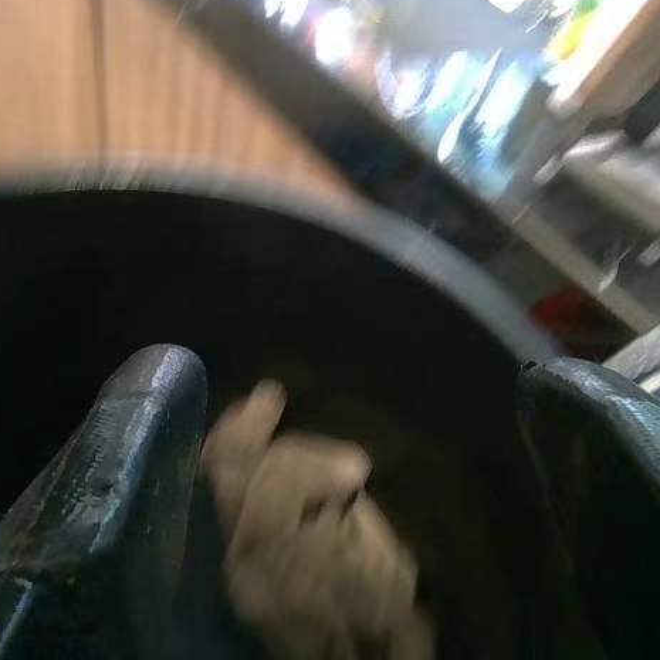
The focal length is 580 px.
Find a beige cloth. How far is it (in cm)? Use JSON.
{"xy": [318, 568], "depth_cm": 29.3}
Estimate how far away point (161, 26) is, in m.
0.878
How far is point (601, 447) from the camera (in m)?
0.074
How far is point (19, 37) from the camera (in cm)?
101.3
